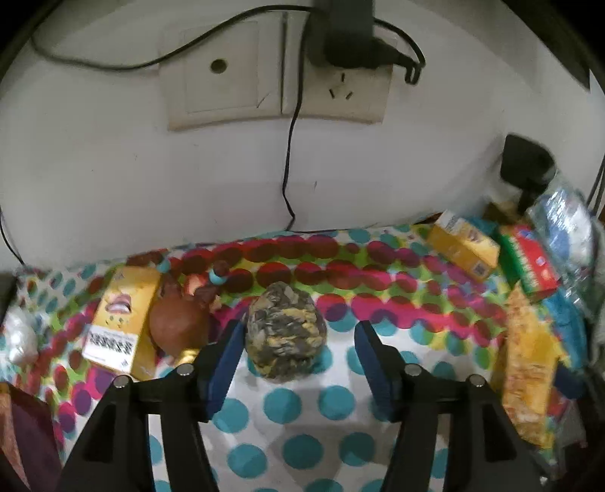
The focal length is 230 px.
Q1. Give the 3D distance separating point <284, 234> and point <209, 167>.
A1. About 0.101 metres.

Q2. Give the 3D distance separating point <221, 245> and point <351, 248>.
A2. About 0.127 metres.

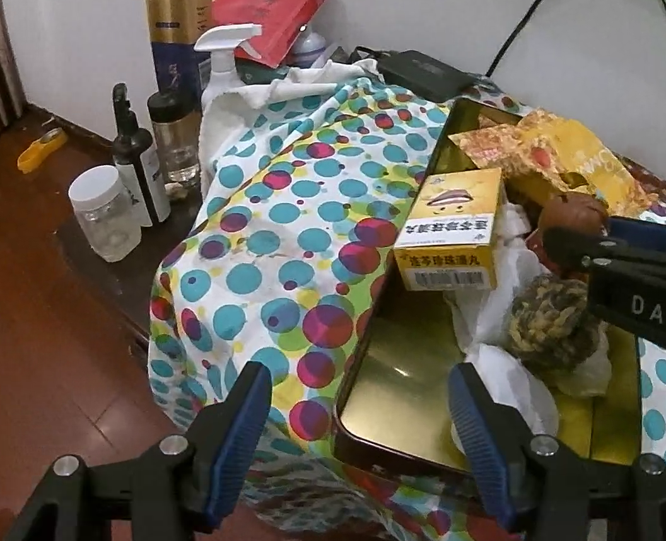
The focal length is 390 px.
Q3. Give the 3D distance separating point <315, 436> and point <83, 407>.
A3. About 0.891 metres.

Q4. Give the 3D distance separating point <552, 172> and point <323, 38>.
A4. About 0.463 metres.

